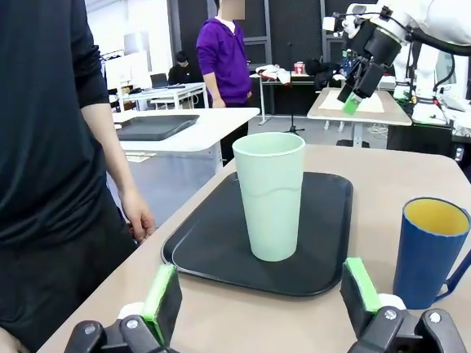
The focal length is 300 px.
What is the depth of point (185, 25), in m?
4.571
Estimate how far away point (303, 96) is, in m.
4.245
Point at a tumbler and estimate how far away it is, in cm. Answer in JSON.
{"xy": [269, 195], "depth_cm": 34.3}
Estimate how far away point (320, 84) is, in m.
3.826
